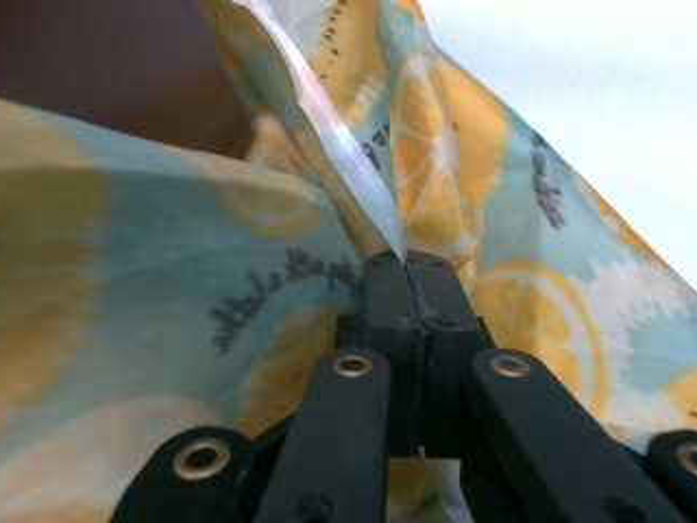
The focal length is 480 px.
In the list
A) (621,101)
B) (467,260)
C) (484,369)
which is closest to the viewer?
(484,369)

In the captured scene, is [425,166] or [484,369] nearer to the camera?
[484,369]

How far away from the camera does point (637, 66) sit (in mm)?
166

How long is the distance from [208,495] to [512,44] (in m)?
0.186

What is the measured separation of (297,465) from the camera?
0.053 metres

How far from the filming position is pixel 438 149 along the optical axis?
0.114 m

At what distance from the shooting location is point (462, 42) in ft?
0.604

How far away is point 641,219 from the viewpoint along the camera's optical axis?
133mm

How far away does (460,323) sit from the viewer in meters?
0.079

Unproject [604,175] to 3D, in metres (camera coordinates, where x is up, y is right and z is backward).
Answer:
(0.027, 0.079, -0.143)

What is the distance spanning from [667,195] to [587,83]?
0.053 m

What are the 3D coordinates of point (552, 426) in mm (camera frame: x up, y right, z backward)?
(-21, 25, -58)

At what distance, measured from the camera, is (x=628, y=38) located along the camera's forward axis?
0.572ft

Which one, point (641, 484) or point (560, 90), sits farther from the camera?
point (560, 90)

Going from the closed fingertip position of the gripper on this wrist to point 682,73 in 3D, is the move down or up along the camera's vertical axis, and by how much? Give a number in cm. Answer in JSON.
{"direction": "up", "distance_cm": 7.3}

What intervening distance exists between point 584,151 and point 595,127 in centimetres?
1.2

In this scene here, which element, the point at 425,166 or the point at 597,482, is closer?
the point at 597,482

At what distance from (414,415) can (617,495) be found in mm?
35

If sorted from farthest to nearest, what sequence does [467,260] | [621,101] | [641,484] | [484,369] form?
[621,101] > [467,260] > [484,369] > [641,484]

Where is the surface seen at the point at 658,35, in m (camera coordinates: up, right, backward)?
(0.085, 0.117, -0.173)

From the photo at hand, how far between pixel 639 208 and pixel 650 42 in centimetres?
8.0

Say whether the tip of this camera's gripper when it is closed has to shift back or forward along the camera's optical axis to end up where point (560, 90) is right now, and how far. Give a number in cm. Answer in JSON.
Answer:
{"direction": "forward", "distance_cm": 5.2}

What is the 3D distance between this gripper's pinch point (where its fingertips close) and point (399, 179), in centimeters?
2.8

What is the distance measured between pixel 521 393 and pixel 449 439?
19mm

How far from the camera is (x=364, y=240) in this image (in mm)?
116

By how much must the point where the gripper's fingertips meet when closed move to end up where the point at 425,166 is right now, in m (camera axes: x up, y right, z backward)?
(0.029, 0.006, -0.002)

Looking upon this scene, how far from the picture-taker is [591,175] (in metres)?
0.144
